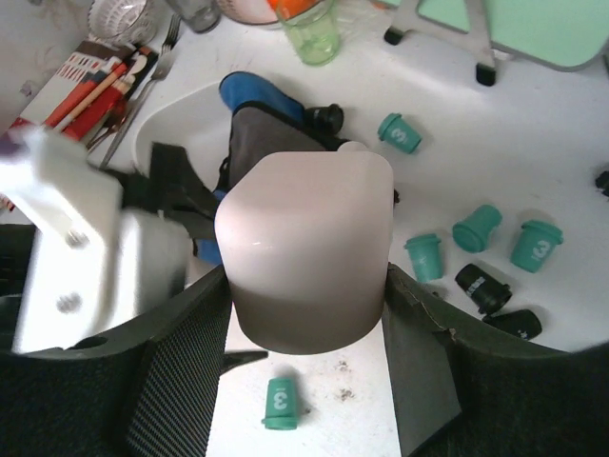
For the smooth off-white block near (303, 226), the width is 0.055m.
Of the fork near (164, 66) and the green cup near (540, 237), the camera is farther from the fork.
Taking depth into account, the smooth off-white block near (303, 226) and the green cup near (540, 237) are 0.309m apart.
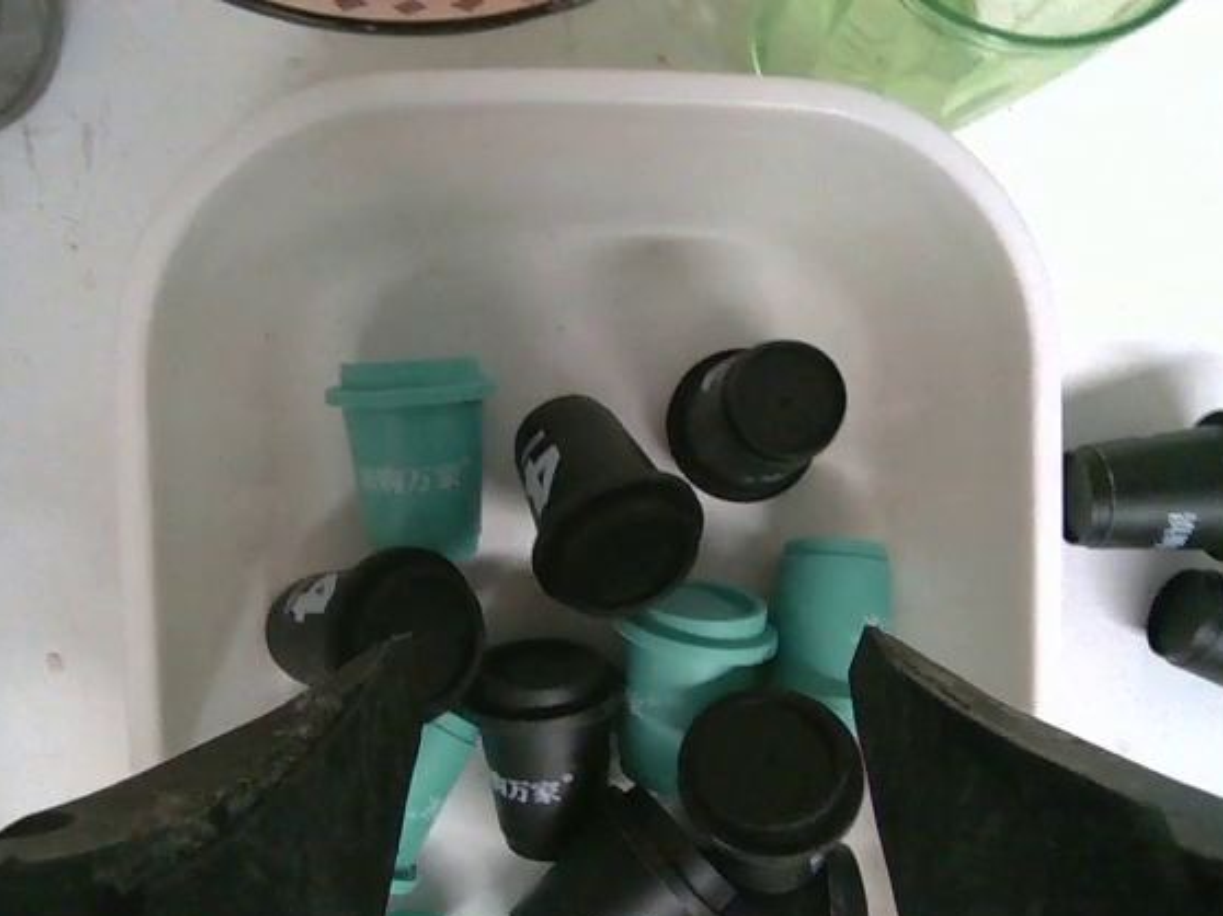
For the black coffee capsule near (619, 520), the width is 0.031m.
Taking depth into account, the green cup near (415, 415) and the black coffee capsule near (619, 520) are 0.049m apart.
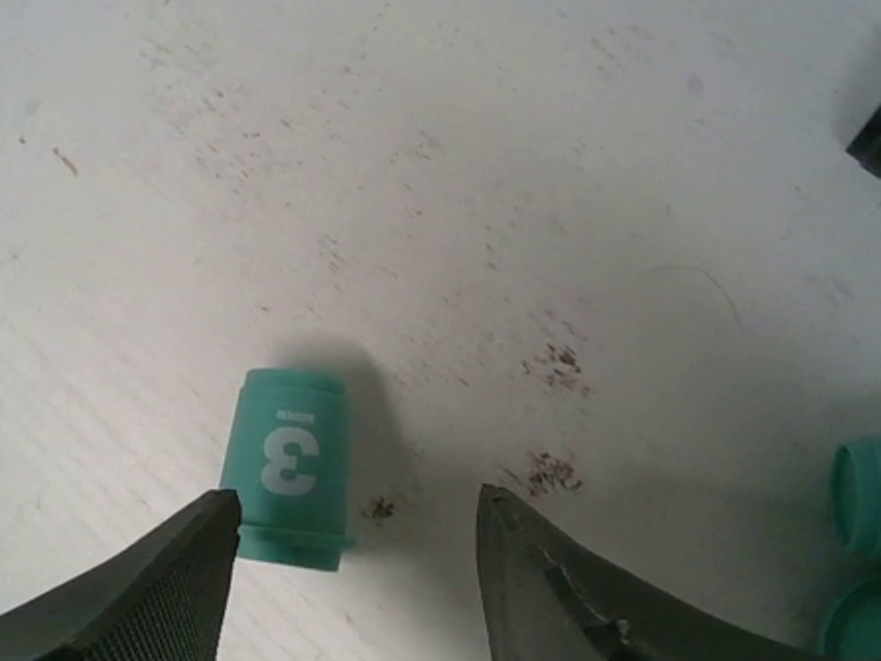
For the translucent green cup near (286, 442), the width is 0.027m.
